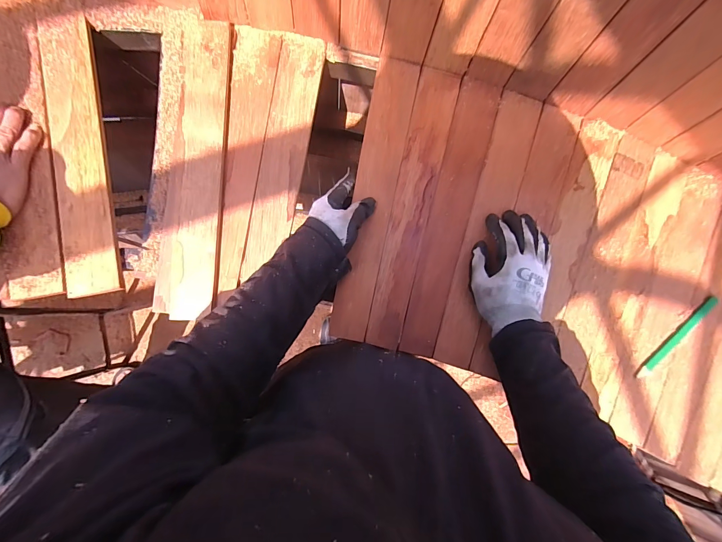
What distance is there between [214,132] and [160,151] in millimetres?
97

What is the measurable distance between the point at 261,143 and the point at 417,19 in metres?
0.272

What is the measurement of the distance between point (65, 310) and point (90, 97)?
0.830 meters

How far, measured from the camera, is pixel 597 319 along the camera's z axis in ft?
1.592

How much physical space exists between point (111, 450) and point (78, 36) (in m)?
0.570

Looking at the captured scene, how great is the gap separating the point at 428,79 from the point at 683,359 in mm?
547

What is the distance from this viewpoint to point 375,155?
0.499 m

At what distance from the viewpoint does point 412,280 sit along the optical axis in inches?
18.81

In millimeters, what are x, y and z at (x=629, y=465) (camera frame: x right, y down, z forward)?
(257, 186, 327)

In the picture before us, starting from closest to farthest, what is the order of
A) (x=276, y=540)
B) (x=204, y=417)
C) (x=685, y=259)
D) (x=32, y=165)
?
(x=276, y=540) < (x=204, y=417) < (x=32, y=165) < (x=685, y=259)

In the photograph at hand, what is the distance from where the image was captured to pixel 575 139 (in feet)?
1.726

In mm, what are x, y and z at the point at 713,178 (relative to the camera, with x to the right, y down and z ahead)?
(542, -143, 526)

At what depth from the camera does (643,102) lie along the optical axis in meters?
0.484

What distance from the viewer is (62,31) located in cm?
48.4

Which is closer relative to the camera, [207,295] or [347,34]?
[207,295]

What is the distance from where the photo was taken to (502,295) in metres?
0.425

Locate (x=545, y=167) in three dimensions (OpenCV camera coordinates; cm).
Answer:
(27.9, -15.6, 51.6)

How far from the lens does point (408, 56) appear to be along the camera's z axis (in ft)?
1.690

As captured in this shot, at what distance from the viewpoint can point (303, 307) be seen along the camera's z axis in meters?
0.402

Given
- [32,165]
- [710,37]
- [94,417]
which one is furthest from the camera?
[32,165]

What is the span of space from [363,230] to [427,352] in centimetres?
18.8

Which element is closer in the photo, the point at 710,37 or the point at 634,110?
the point at 710,37

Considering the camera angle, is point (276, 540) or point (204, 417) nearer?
point (276, 540)
